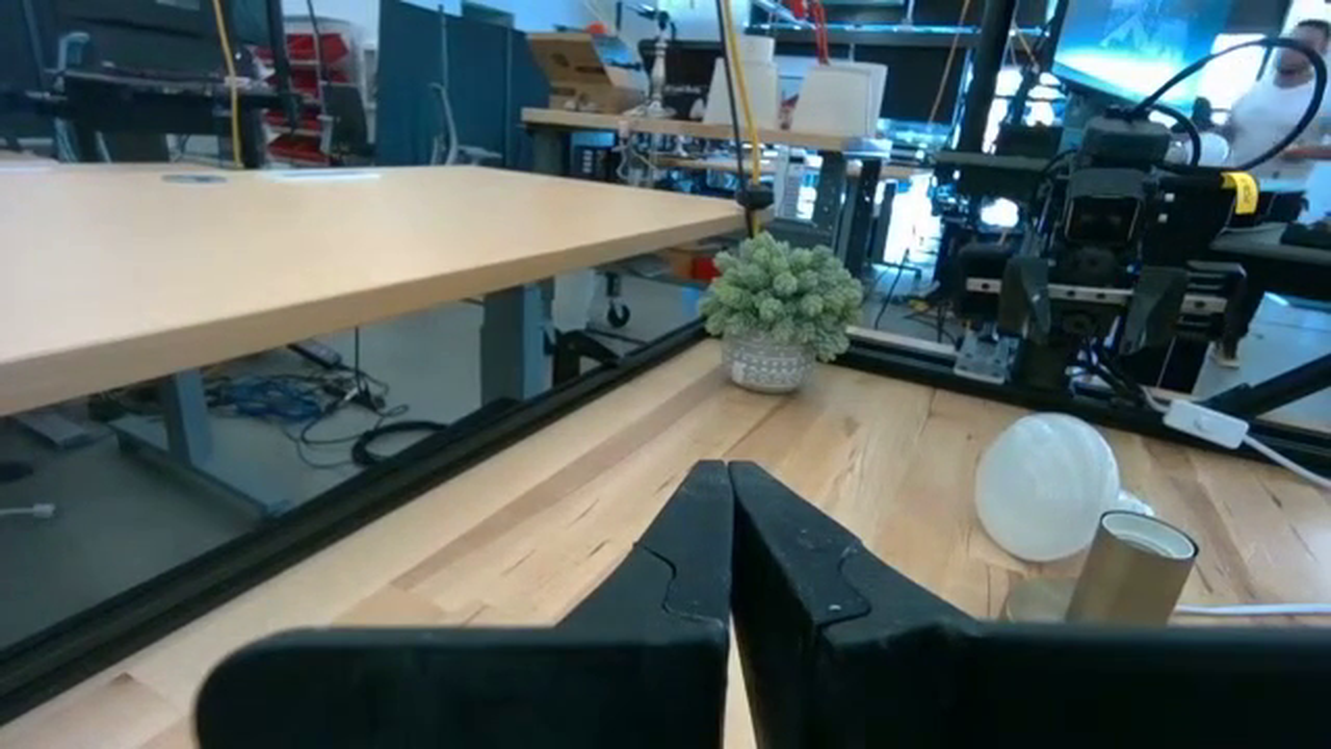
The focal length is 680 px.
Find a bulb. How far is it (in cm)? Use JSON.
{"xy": [1047, 475], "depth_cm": 42.0}
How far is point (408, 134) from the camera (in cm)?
240.0
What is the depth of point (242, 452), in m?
2.076
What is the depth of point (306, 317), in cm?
46.1
